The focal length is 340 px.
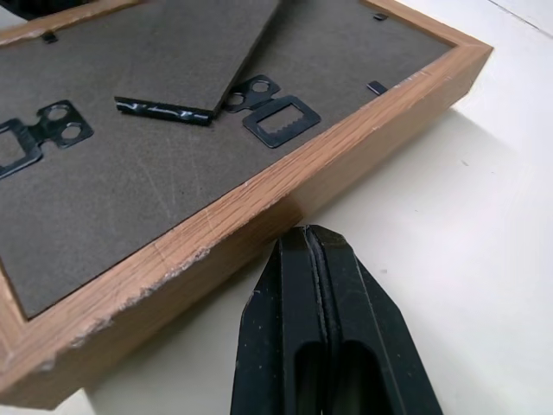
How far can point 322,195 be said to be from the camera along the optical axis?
10.1 centimetres

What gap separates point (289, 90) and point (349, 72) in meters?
0.023

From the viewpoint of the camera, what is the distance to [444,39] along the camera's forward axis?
12.6 cm

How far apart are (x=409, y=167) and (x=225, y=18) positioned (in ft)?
0.297

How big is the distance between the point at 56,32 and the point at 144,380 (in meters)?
0.129

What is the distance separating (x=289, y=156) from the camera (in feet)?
0.303

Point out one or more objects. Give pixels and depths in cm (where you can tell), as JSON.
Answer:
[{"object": "black hinge plate", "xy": [40, 135], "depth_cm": 9.7}, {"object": "sawtooth hanger", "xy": [282, 118]}]

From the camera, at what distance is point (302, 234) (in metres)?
0.091

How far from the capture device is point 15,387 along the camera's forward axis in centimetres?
6.1

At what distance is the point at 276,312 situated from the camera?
0.066m

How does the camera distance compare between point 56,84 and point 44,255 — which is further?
point 56,84

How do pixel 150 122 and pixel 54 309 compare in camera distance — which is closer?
pixel 54 309

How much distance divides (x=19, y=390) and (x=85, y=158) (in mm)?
56

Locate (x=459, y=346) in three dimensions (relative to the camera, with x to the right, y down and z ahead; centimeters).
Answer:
(5.3, 3.9, 9.6)

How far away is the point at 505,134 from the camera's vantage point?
0.479 ft

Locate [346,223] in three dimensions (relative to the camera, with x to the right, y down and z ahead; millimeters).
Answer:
(25, 6, 117)

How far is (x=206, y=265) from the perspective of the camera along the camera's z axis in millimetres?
79
